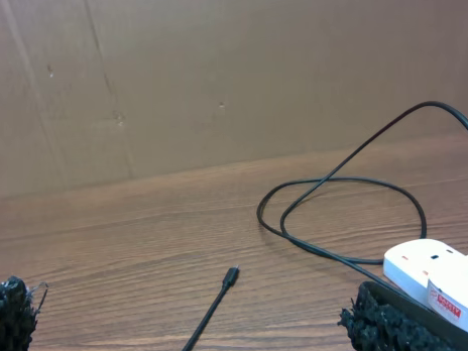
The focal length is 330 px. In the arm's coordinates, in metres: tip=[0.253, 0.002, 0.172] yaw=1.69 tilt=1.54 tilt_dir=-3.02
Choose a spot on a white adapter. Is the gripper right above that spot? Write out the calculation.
White adapter: pixel (453, 280)
Spot straight below the gripper: below the picture
Offset right in the picture ≈ 0.171 m
Offset up in the picture ≈ 0.116 m
Picture right, in the arm's axes = (cos(yaw), sin(yaw)) = (cos(1.69), sin(1.69)) = (-0.119, 0.993)
Picture up, in the arm's axes = (-sin(yaw), cos(yaw)) = (-0.993, -0.119)
Move = offset right · picture right + offset up · picture up = 0.171 · (-0.119, 0.993) + 0.116 · (-0.993, -0.119) = (-0.136, 0.156) m
New position = tip + move = (0.253, 0.002) + (-0.136, 0.156) = (0.117, 0.158) m
Distance to move = √((-0.136)² + 0.156²) = 0.207 m
Lined up (within 0.02 m)? 0.207 ≥ 0.02, so no
